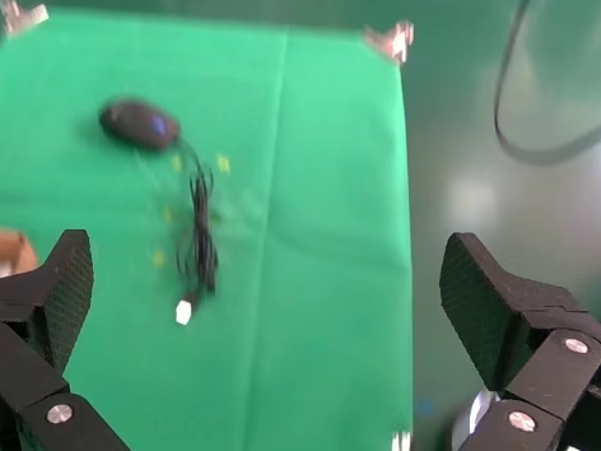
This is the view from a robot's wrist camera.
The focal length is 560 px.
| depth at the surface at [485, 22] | 0.83 m |
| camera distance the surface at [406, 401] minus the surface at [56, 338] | 0.39 m |
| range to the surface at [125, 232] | 0.57 m |
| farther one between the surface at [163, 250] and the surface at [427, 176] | The surface at [427, 176] |
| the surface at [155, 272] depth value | 0.55 m |
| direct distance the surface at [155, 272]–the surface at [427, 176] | 0.33 m |
